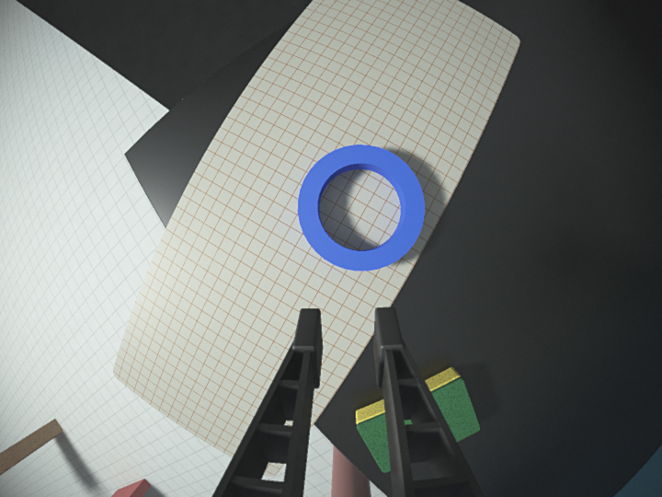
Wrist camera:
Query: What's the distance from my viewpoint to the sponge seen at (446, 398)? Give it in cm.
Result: Roughly 26.2 cm.
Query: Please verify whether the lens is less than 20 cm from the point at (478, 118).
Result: No.
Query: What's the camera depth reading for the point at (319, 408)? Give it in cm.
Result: Roughly 29.8 cm.
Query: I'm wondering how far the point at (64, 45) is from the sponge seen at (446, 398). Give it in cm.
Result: Roughly 191.9 cm.
